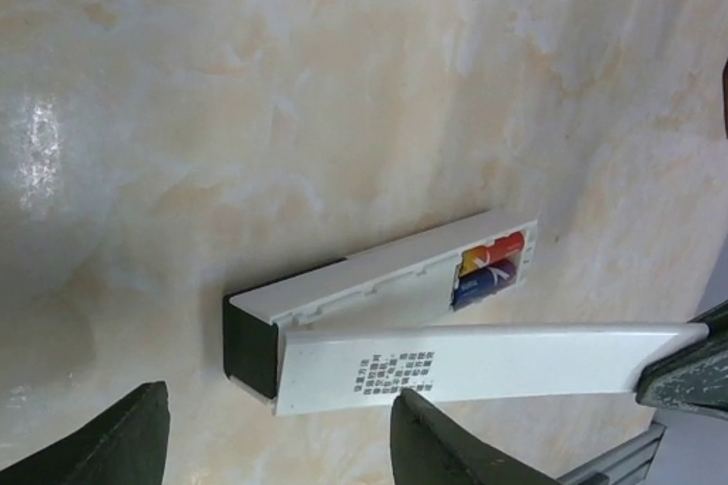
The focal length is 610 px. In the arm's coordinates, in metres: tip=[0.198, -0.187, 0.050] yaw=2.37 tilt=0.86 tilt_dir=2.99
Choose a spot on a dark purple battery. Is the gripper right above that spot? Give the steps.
Dark purple battery: at (482, 282)
Where the gripper would land: (178, 349)
Offset right in the image ≈ 0.124 m
Offset up in the image ≈ -0.002 m
Image right, in the arm's axes = (cos(yaw), sin(yaw)) = (cos(2.37), sin(2.37)) = (-0.717, 0.697)
Image up, in the arm's axes = (-sin(yaw), cos(yaw)) = (-0.697, -0.717)
Move = offset right × image right + offset up × image up = 0.124 × (-0.717, 0.697) + (-0.002) × (-0.697, -0.717) = (-0.088, 0.088) m
New position = tip + move = (0.198, -0.187) + (-0.088, 0.088) = (0.110, -0.099) m
Length of the move = √((-0.088)² + 0.088²) = 0.124 m
Lined up (within 0.02 m)? 0.124 ≥ 0.02, so no
